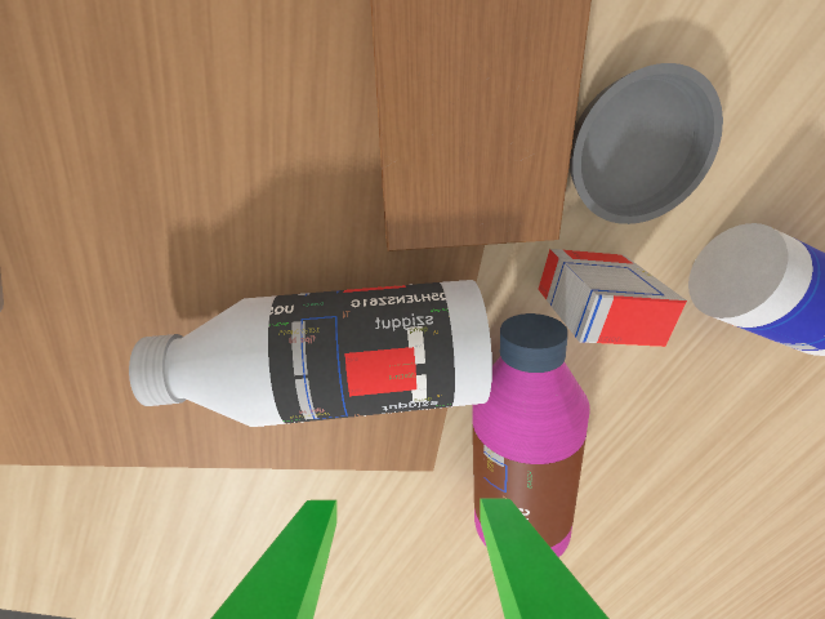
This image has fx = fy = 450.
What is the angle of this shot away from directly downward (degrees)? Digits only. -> 30
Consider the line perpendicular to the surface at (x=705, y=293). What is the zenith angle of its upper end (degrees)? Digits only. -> 90
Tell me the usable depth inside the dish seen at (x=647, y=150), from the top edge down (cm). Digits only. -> 0.9
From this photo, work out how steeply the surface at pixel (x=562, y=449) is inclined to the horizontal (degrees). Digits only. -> 14
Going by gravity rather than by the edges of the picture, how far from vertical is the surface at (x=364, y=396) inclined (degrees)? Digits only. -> 84
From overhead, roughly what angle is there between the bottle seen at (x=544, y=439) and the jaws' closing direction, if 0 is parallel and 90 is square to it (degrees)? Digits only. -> 85
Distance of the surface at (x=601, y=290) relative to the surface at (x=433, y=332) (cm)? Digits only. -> 6.9
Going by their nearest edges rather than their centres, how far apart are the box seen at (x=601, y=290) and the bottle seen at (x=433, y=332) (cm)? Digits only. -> 3.8
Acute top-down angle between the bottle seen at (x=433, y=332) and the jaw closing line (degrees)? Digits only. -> 2
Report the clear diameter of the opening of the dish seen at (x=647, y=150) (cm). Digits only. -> 5.7
